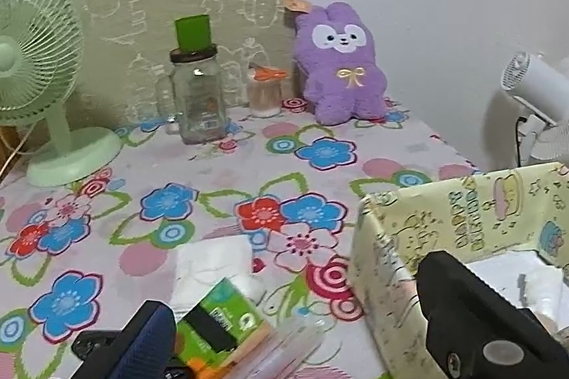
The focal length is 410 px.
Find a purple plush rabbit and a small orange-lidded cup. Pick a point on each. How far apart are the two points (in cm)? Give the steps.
Purple plush rabbit: pixel (340, 65), depth: about 61.5 cm
Small orange-lidded cup: pixel (264, 92), depth: about 64.4 cm
Difference in the image plane: about 12.8 cm
Depth difference = 64.4 - 61.5 = 2.9 cm
Distance = sqrt(difference in the image plane^2 + depth difference^2) = sqrt(12.8^2 + 2.9^2) = 13.1 cm
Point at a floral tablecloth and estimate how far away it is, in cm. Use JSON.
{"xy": [197, 205], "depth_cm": 45.1}
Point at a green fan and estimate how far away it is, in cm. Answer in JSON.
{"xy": [18, 72], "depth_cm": 37.1}
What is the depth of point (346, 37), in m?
0.628
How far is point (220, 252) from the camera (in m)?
0.347
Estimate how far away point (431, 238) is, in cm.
31.0
